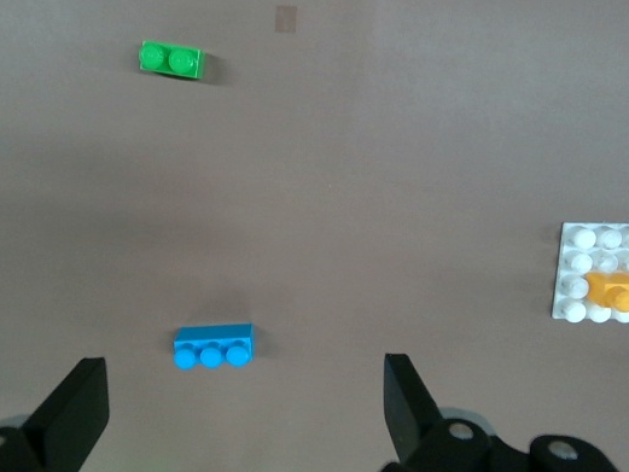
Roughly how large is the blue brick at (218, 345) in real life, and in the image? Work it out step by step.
Actual span ≈ 10.0 cm
Opposite edges: (173, 348), (254, 344)
Apparent span = √((254 − 173)² + (348 − 344)²) = 81 px
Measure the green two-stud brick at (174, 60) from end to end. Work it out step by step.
Actual span ≈ 6.9 cm
Opposite edges: (139, 54), (203, 65)
Apparent span = √((203 − 139)² + (65 − 54)²) = 65 px
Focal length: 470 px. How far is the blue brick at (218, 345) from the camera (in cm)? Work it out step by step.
Distance = focal length × actual span / apparent span = 470 × 10.0 / 81 = 58.0 cm
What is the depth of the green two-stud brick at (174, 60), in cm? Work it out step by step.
Distance = focal length × actual span / apparent span = 470 × 6.9 / 65 = 49.9 cm
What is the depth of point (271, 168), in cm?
56.9
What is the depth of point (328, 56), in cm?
54.3
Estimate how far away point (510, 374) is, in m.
0.618
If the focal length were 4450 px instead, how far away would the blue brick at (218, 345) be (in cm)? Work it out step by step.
Distance = focal length × actual span / apparent span = 4450 × 10.0 / 81 = 549.4 cm
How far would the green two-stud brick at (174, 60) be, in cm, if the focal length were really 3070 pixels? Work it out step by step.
Distance = focal length × actual span / apparent span = 3070 × 6.9 / 65 = 325.9 cm
